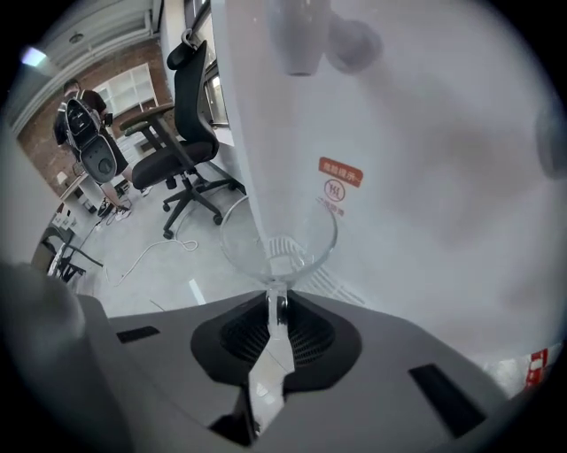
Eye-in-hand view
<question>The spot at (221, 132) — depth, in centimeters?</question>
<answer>about 113.9 centimeters</answer>
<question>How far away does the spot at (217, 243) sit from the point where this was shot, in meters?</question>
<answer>about 0.748 meters</answer>
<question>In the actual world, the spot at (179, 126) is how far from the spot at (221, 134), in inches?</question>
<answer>about 20.2 inches</answer>
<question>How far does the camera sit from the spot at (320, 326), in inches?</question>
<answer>about 2.6 inches</answer>
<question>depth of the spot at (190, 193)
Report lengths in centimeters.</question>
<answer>about 82.9 centimeters</answer>
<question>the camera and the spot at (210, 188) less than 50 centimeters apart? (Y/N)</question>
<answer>N</answer>
